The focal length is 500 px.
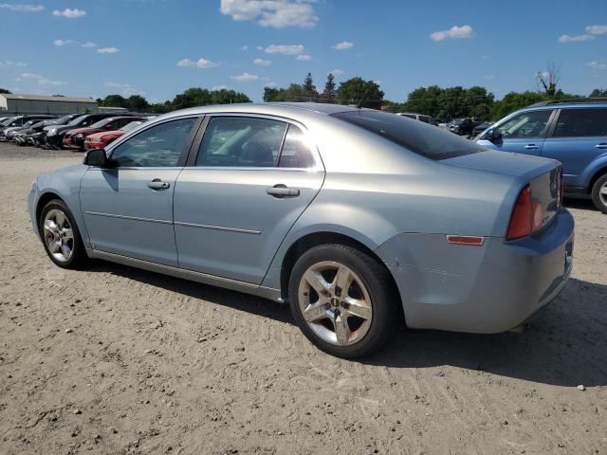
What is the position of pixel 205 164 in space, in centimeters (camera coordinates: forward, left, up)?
(381, 75, 48)

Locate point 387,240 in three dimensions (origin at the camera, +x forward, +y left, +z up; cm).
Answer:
(286, -48, -7)

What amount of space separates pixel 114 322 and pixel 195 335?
0.71 meters

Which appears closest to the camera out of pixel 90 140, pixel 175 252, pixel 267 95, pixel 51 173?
pixel 175 252

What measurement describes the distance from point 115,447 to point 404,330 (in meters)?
2.05

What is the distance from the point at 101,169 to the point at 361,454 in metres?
3.38

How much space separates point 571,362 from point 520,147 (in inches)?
250

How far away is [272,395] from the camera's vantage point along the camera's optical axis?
2.82 meters

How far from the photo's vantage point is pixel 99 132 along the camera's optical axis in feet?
71.1

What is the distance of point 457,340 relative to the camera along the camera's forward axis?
3432mm

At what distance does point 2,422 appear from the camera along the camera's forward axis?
2609 mm

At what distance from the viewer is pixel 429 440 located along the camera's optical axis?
243 cm

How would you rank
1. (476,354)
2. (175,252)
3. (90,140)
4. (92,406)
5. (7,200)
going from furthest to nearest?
1. (90,140)
2. (7,200)
3. (175,252)
4. (476,354)
5. (92,406)

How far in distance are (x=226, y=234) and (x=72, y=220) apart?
2030 mm

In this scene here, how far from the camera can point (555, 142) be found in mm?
8266

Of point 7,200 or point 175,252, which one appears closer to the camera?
point 175,252

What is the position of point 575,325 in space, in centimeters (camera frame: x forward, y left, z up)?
(363, -197, -71)

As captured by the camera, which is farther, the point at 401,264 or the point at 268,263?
the point at 268,263

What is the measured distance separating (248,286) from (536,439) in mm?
1998

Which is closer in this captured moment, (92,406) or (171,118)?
(92,406)

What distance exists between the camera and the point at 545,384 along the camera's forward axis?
2895mm

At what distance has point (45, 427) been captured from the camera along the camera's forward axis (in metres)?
2.57

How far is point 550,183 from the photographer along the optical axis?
10.1ft
